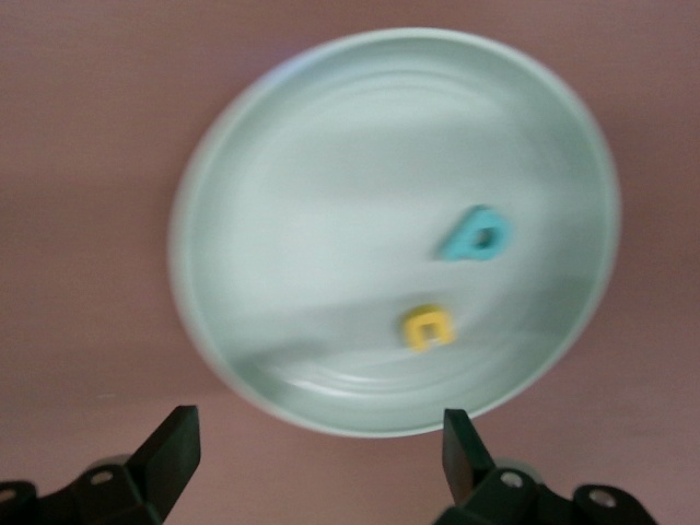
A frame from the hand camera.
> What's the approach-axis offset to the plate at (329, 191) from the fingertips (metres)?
0.042
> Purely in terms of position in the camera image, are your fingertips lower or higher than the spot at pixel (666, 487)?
higher
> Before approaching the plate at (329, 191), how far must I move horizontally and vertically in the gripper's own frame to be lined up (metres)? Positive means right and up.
[0.001, 0.089]
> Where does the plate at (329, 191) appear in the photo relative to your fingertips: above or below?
above
